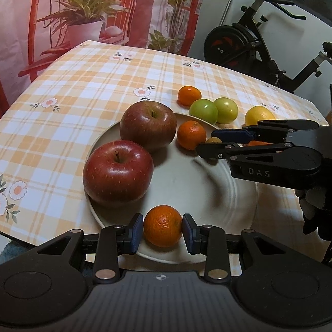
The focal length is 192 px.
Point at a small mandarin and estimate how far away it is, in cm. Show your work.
Location: (162, 226)
Edge pixels: (162, 248), (163, 204)
Size in pixels = √((163 - 162)² + (248 - 204)²) = 44 px
Real size ≈ 3.6 cm
Distance from the camera = focal length × real size / size in pixels = 192 × 3.6 / 44 = 15.7 cm
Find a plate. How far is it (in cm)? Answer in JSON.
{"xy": [186, 184], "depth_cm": 22.3}
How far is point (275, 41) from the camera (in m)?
1.054
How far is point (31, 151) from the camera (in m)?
0.213
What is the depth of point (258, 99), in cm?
41.2
